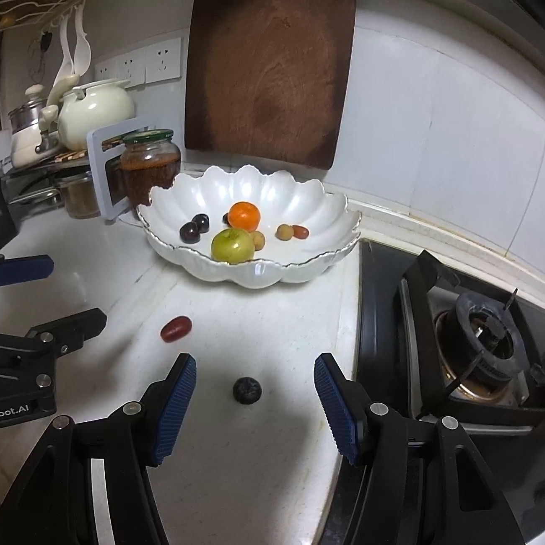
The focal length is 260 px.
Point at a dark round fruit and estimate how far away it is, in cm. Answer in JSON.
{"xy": [247, 389], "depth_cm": 18.7}
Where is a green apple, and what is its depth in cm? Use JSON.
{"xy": [232, 246], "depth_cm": 27.1}
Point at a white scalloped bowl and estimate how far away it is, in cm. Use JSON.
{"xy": [285, 273], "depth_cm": 23.5}
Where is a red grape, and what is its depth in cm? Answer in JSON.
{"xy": [176, 329], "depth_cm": 22.7}
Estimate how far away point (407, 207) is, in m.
0.385
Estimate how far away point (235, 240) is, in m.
0.272
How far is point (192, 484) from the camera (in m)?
0.139
